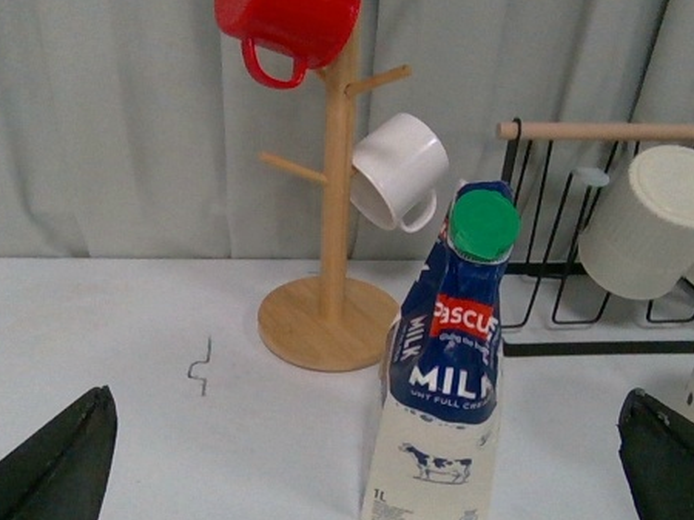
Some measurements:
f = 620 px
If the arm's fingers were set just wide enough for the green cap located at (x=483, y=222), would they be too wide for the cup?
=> No
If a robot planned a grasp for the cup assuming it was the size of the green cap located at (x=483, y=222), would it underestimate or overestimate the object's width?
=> Underestimate
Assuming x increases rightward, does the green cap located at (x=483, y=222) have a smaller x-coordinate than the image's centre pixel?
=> No
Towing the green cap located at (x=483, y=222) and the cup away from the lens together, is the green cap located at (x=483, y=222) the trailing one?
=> Yes
